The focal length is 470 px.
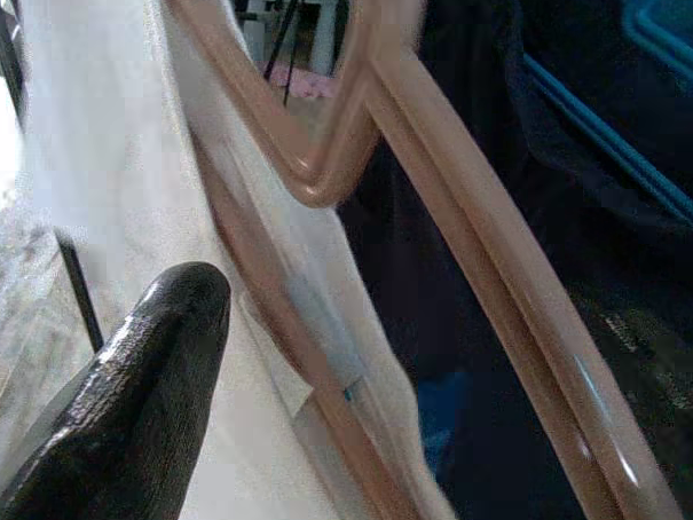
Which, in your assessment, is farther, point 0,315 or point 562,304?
point 0,315

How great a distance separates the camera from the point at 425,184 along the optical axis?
90 millimetres

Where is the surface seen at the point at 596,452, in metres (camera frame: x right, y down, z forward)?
(0.039, 0.031, 0.072)

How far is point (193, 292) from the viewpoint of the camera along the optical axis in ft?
0.266

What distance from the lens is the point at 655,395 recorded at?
6.7 cm

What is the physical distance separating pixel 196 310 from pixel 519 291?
55 millimetres

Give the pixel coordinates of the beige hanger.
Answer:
(494, 320)

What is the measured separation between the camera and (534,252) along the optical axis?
8.0cm

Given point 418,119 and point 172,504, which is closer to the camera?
point 172,504

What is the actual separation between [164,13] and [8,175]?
3.317 ft

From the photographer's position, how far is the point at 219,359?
8.9cm

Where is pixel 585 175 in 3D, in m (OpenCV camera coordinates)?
(0.091, -0.032, 0.174)

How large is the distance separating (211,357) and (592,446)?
65 millimetres

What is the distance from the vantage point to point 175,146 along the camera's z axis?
0.144 meters

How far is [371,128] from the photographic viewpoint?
10.4 centimetres

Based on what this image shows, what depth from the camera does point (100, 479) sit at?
5.4 centimetres

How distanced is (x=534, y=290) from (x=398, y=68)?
0.050m

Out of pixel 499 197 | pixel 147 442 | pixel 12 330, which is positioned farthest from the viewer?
pixel 12 330
